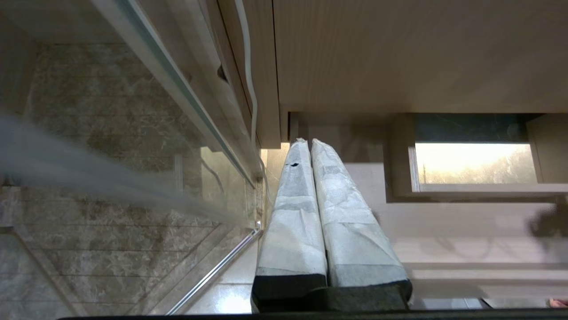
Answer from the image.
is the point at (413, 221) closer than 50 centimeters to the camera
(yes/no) no
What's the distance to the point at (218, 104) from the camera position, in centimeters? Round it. about 38 centimeters
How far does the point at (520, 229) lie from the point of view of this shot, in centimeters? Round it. about 73 centimeters
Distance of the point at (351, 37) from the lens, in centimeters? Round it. about 32 centimeters
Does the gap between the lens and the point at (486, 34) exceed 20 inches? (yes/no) no
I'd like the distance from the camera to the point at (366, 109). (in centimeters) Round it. about 52 centimeters
